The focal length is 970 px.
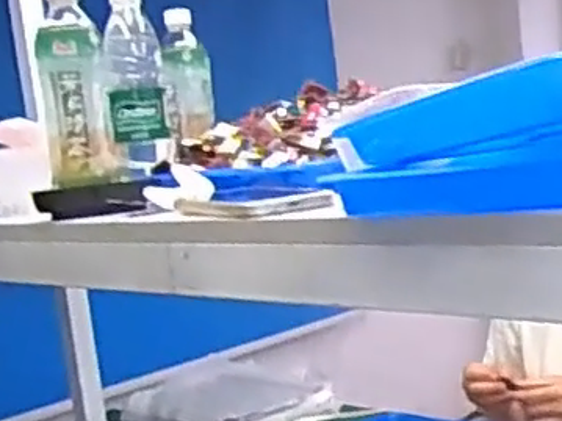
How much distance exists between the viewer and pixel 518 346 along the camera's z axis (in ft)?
4.682

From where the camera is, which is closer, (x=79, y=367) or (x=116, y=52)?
(x=116, y=52)

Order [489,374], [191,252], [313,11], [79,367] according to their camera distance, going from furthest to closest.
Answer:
[313,11], [79,367], [489,374], [191,252]

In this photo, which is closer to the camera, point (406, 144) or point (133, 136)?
point (406, 144)

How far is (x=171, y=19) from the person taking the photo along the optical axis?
1.139 meters

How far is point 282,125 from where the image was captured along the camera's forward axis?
0.824 metres

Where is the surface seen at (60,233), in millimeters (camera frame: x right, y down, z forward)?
(-192, 21, 859)

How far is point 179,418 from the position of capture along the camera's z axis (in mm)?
1528

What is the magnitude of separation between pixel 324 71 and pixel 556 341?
4.265 feet

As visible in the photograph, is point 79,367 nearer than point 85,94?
No

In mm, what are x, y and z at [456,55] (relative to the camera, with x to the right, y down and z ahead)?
(517, -456, 2848)

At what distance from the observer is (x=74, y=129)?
885 mm

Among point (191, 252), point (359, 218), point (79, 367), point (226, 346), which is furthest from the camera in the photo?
point (226, 346)

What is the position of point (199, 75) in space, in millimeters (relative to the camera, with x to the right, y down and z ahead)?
(-93, -155, 1130)

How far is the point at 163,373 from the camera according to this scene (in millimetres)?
1773

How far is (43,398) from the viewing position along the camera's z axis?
235.9 cm

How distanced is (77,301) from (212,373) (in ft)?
1.114

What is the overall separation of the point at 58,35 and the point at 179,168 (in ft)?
0.607

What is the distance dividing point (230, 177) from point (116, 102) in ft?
0.651

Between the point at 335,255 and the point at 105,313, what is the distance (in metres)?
1.120

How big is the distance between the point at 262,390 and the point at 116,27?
919 mm

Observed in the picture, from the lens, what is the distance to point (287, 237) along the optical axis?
0.579 metres

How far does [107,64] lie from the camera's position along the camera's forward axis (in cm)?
94.0
